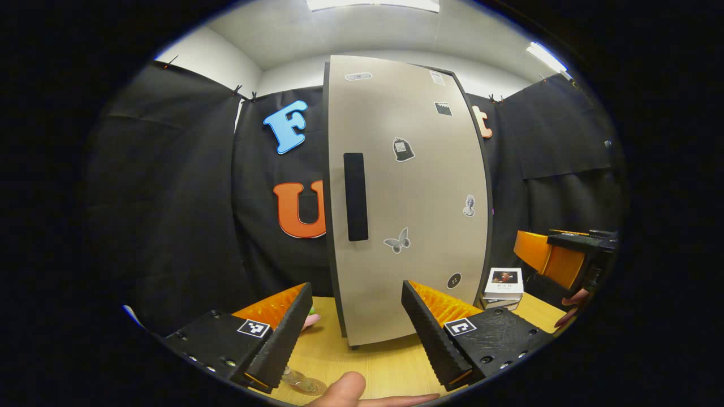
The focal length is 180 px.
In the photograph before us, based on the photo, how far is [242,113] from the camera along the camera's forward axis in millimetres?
763

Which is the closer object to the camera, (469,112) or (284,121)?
(469,112)

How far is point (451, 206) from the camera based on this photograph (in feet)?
1.087

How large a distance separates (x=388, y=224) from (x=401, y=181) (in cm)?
9.5

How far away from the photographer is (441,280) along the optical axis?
0.334 m

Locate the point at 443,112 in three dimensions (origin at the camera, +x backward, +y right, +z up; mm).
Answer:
(-330, 190, 243)

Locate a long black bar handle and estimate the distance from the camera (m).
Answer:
(356, 196), 0.318 m

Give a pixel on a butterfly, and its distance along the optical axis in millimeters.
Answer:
(397, 241), 325 millimeters

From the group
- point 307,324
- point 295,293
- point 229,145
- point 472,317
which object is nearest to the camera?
point 472,317

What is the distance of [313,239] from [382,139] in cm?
57.0

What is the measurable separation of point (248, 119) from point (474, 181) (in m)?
1.131

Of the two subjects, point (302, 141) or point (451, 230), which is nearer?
point (451, 230)

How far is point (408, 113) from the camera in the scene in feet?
1.068

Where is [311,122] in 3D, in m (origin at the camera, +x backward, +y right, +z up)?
(-0.795, -0.250, 0.471)

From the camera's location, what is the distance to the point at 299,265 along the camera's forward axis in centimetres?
74.1

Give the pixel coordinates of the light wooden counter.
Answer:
[379, 367]

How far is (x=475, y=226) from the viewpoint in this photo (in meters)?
0.335

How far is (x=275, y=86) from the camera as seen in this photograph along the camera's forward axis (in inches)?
33.67

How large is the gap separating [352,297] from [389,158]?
321 mm

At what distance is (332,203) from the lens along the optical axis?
12.54 inches
